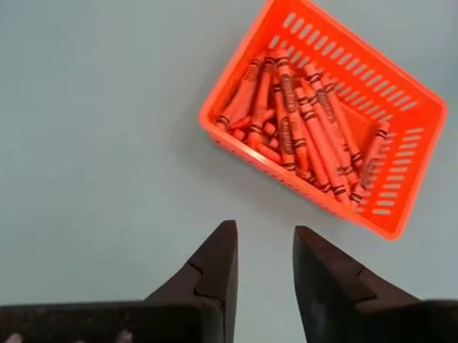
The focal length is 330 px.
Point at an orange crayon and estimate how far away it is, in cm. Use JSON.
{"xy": [382, 131], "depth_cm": 26.8}
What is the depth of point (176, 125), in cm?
24.2
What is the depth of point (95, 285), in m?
0.218
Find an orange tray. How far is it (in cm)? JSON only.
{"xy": [382, 95], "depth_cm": 25.3}
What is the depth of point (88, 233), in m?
0.220
